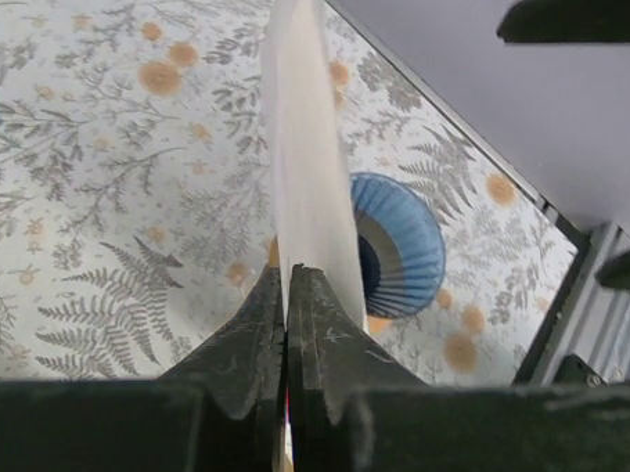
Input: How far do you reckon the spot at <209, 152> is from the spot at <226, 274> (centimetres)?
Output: 12.2 cm.
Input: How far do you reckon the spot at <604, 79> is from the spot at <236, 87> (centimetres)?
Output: 41.3 cm.
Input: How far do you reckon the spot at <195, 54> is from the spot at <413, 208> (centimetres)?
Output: 32.7 cm.
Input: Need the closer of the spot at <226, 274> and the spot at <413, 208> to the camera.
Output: The spot at <413, 208>.
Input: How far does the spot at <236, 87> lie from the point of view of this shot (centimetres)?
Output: 61.1 cm.
